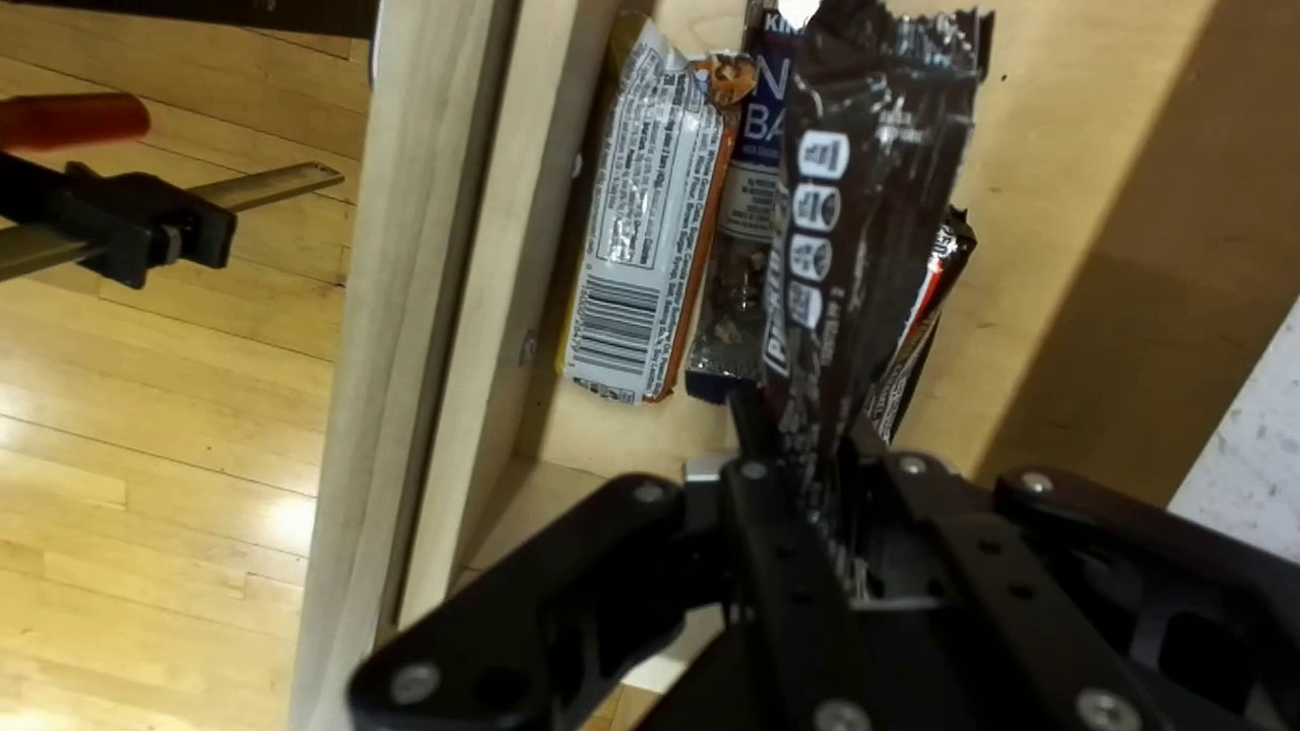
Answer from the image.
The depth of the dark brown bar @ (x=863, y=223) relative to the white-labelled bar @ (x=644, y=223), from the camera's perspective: closer.
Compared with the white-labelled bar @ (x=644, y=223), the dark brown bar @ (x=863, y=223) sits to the right in the photo.
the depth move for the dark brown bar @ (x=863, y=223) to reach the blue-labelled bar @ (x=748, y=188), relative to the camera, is farther
